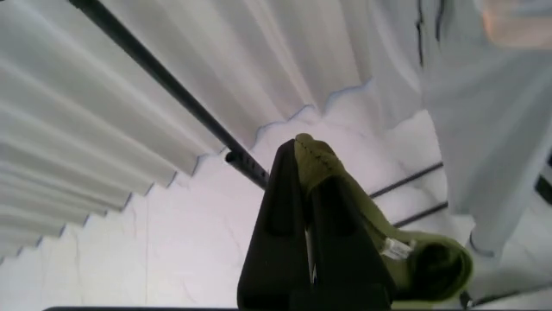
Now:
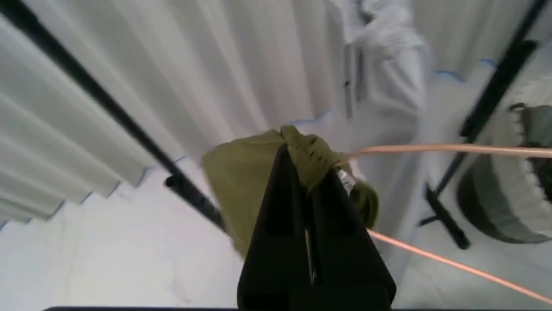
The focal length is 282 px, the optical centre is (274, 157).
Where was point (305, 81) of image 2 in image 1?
[349, 45]
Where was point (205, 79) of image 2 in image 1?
[246, 57]
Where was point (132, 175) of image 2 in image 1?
[187, 165]
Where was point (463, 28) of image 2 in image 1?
out of view
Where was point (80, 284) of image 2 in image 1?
[156, 267]
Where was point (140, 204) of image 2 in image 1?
[198, 190]
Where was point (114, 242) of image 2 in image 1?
[180, 227]
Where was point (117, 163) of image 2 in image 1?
[173, 154]
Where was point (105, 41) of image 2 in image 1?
[148, 33]
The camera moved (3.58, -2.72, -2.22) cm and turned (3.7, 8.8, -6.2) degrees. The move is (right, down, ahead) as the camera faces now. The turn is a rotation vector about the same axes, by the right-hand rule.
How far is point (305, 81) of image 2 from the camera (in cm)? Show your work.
Match in image 1: (349, 45)
Lens distortion: small
With the camera's turn undone = (349, 45) rotated by (-3.7, -8.8, 6.2) degrees = (313, 75)
Disparity in x = 313 - 305 = 8 px, too small to triangulate
Estimated depth ≈ 126.8 cm
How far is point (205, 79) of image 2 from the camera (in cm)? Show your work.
Match in image 1: (246, 57)
Lens distortion: small
With the camera's turn undone = (246, 57) rotated by (-3.7, -8.8, 6.2) degrees = (213, 70)
Disparity in y = 70 - 79 = -9 px, too small to triangulate
Estimated depth ≈ 115.1 cm
